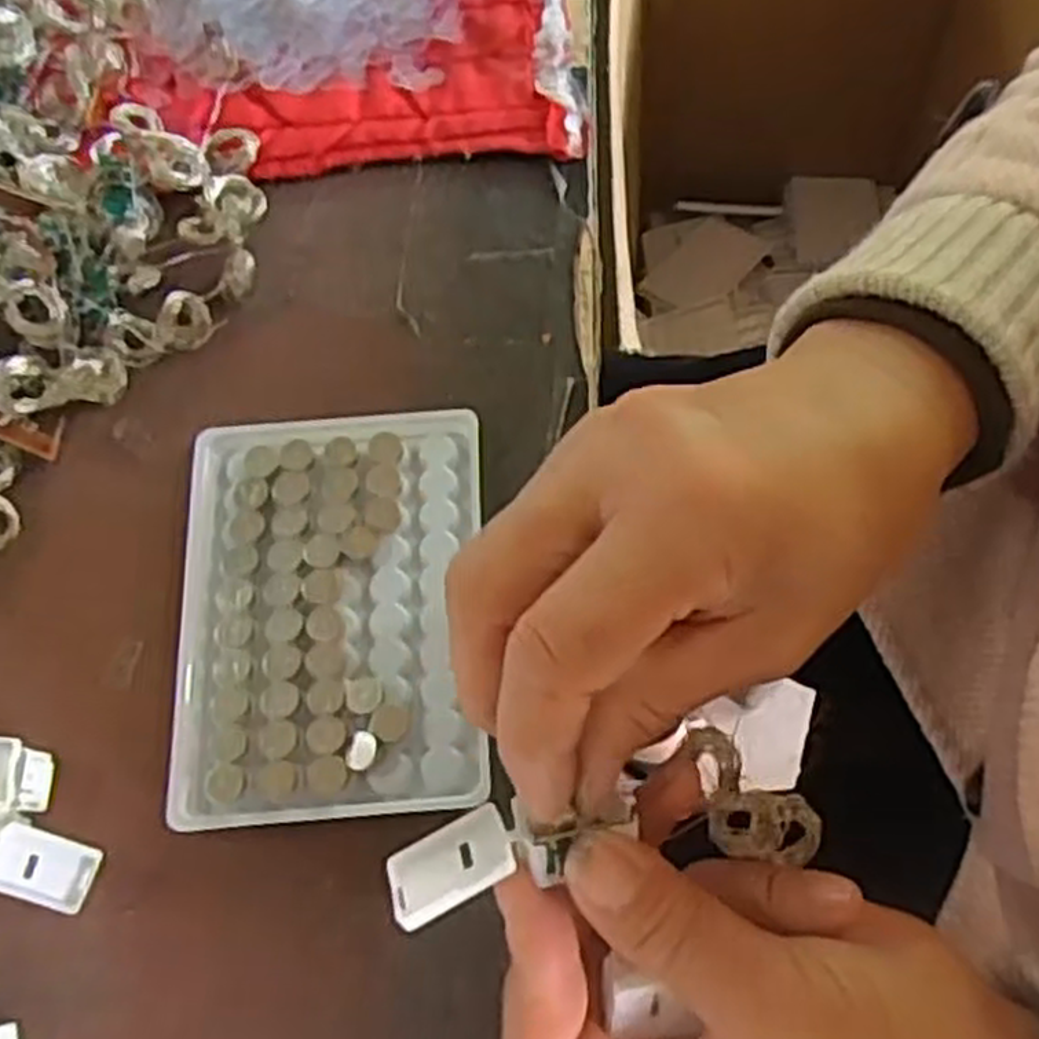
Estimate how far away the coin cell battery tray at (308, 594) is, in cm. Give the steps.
Edge pixels: (327, 419), (327, 821)
Real span ~ 12.7 cm
Span in the image = 821 - 419 = 402 px
Focal length ~ 1030 px
Depth = focal length * real span / span in the image = 1030 * 12.7 / 402 = 32.5 cm
